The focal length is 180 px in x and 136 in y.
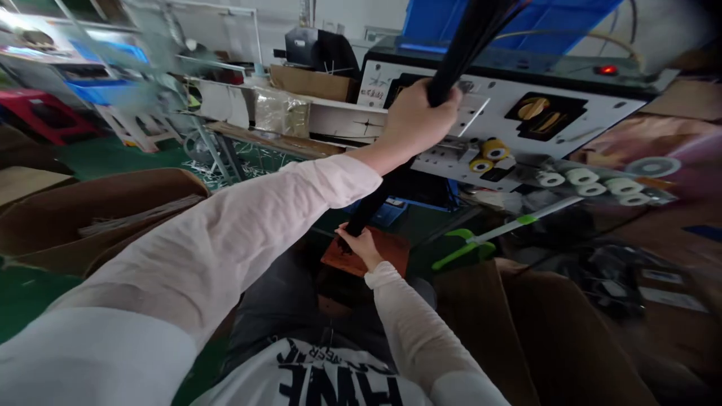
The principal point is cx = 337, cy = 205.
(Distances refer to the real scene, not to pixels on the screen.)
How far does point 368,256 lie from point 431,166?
0.329 metres

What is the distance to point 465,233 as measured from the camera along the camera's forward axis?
116.0 centimetres

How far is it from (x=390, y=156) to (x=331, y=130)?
1.123 feet

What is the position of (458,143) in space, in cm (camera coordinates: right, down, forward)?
(25.6, -17.4, 37.6)

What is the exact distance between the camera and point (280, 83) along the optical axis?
17.81 inches

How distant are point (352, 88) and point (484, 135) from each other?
1.031 ft

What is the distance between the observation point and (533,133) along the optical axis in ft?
1.064

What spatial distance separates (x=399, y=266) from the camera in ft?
1.810

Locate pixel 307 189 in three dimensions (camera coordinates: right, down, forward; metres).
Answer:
(-0.027, -0.018, 0.156)

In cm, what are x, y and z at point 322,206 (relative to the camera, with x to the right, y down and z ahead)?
(-1.5, 0.3, 17.0)

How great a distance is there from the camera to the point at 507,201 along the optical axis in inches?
54.67

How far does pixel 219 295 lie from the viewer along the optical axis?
132mm

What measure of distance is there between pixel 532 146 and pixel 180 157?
256.1 cm

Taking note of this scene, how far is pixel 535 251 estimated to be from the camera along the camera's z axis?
1.261 m

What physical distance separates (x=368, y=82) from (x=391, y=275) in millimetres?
512

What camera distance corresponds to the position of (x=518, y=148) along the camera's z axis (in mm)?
348

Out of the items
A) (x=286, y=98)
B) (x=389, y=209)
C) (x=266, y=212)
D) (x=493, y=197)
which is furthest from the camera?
(x=389, y=209)

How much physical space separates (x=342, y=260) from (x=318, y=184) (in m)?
0.478

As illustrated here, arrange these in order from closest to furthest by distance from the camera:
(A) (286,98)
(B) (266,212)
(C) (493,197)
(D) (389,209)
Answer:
(B) (266,212) < (A) (286,98) < (C) (493,197) < (D) (389,209)

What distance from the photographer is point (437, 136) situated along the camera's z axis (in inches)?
6.50

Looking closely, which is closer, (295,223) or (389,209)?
(295,223)

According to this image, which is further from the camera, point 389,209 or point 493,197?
point 389,209

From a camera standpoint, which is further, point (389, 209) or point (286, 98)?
point (389, 209)
